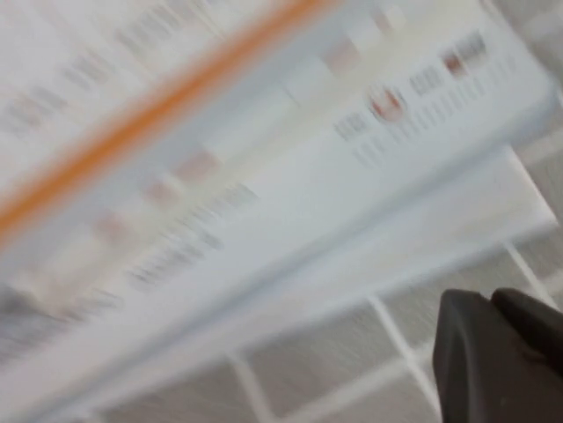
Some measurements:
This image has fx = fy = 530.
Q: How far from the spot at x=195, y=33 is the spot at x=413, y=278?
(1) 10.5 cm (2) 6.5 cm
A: 1
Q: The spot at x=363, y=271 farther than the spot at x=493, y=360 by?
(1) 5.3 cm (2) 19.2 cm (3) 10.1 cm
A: 3
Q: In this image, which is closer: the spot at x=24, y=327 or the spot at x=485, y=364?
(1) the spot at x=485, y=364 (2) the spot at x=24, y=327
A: 1
